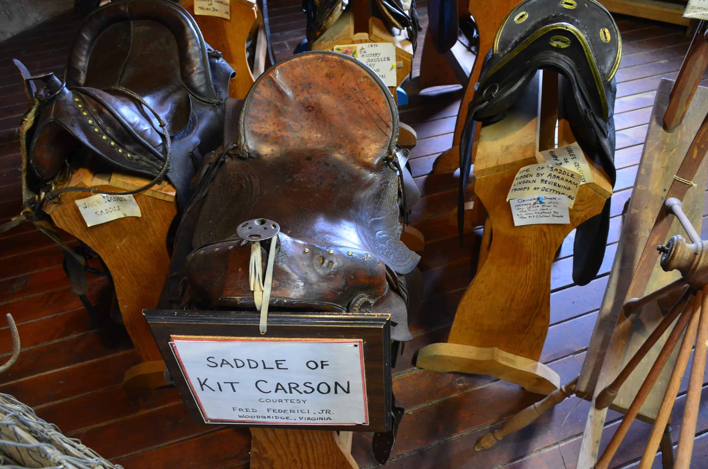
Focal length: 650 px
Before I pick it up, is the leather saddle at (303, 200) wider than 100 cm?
nope
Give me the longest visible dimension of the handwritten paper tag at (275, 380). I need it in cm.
26.8 cm
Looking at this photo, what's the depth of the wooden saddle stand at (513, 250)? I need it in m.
1.353 m
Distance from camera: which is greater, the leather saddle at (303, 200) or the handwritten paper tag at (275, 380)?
the leather saddle
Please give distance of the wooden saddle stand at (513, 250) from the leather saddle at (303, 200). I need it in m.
0.483 m
